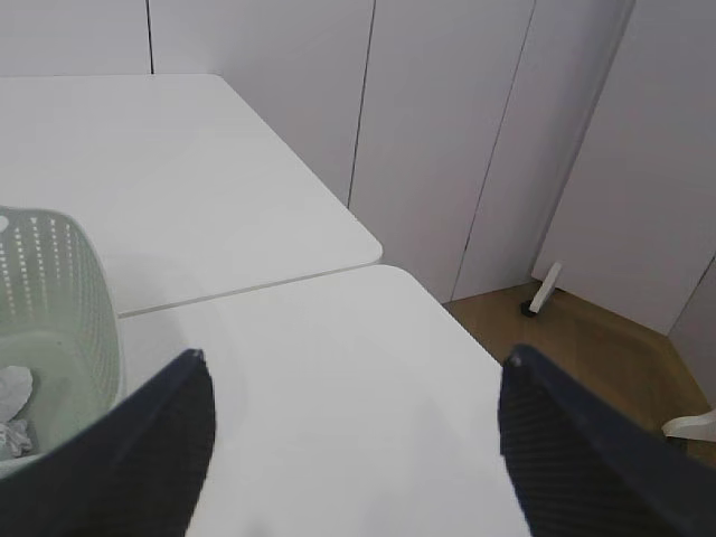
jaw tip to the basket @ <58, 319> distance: 34.6 cm
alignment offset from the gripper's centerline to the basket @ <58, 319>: 20.6 cm to the left, then 13.6 cm down
